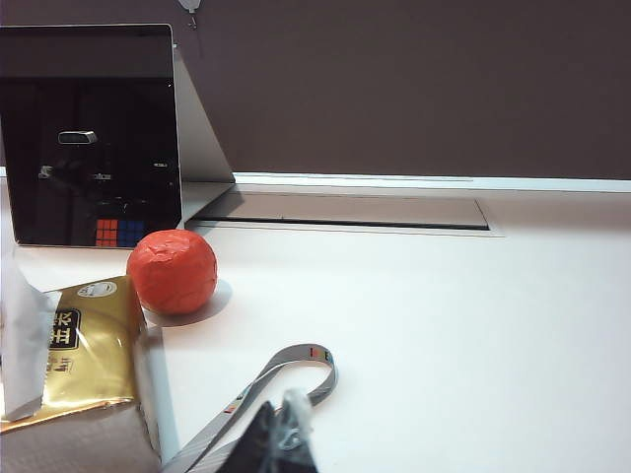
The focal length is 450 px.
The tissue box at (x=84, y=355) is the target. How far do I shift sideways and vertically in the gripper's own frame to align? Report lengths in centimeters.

left 12.7 centimeters / down 10.9 centimeters

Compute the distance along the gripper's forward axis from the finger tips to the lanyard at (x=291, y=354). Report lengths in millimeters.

~181 millimeters

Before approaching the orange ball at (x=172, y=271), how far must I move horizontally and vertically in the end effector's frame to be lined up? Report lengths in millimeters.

left 113 millimeters / down 127 millimeters

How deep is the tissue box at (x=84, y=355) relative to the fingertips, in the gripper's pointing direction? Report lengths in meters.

~0.117 meters

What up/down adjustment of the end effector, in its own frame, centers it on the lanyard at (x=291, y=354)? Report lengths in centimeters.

down 17.4 centimeters

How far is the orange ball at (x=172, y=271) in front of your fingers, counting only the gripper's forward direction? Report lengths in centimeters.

~22.1 centimeters

